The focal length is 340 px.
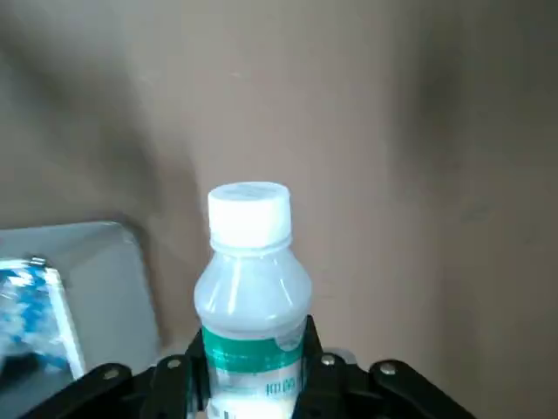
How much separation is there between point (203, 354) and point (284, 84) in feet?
0.815

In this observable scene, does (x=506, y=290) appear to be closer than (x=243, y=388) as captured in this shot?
No

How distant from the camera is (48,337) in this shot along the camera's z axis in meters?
0.340

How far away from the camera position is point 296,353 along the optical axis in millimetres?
118

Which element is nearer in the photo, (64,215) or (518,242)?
(518,242)

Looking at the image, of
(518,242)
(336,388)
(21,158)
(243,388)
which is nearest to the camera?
(336,388)

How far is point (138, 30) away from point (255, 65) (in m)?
0.111

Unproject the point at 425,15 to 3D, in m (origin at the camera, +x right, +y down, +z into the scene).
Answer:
(0.121, -0.164, 0.280)

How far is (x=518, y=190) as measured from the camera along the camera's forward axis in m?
0.306

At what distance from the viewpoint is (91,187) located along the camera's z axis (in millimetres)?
341

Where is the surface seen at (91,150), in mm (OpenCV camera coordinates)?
(-186, -60, 332)

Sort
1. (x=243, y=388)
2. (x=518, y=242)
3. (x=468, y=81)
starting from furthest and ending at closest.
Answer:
(x=518, y=242)
(x=468, y=81)
(x=243, y=388)

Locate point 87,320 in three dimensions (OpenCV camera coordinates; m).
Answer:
(-0.148, 0.085, 0.258)

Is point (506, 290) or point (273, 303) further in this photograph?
point (506, 290)

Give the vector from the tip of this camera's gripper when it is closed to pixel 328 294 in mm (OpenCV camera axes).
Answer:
(58, 31, 190)

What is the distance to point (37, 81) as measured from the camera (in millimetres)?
321

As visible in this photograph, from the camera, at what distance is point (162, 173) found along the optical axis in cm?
33.1

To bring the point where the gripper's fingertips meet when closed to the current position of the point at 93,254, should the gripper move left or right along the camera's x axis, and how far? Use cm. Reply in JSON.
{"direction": "left", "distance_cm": 14.4}

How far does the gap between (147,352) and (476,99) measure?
39.3 cm

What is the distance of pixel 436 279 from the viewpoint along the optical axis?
13.08 inches

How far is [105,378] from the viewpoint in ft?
0.325

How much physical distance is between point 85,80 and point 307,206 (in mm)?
242

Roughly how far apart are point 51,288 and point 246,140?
194 mm

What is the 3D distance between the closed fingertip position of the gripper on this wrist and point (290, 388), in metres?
0.039

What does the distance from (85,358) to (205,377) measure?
0.184 m

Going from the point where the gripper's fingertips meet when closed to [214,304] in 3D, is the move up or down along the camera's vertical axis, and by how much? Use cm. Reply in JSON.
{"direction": "up", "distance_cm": 2.4}

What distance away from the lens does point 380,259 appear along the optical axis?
0.333 meters
